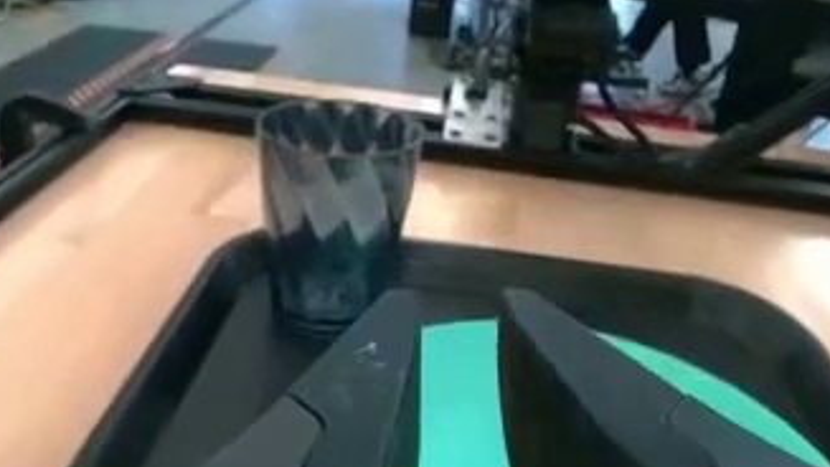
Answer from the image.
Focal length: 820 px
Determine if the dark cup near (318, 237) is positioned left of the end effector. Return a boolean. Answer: true
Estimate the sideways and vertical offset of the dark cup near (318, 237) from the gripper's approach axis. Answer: To center the dark cup near (318, 237) on the tool axis, the gripper moves 1.7 in left and 4.6 in down.
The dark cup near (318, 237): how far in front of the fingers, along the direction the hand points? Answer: In the gripper's forward direction, the gap from the tips to the dark cup near (318, 237) measures 12.4 in.
